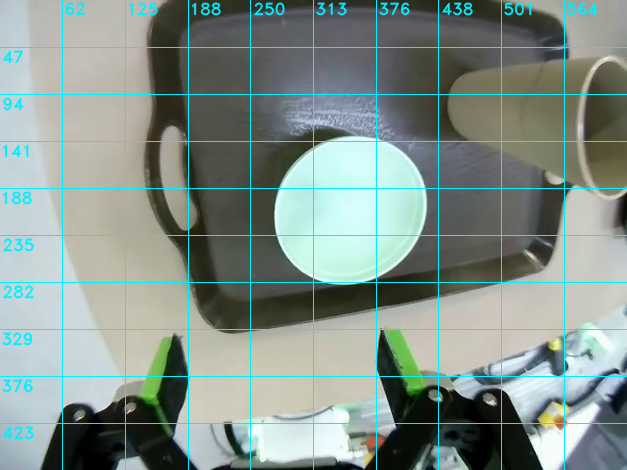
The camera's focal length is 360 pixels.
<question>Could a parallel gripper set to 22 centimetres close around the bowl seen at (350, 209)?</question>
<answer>Yes</answer>
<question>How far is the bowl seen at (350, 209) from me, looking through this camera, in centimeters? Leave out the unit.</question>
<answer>28.0</answer>
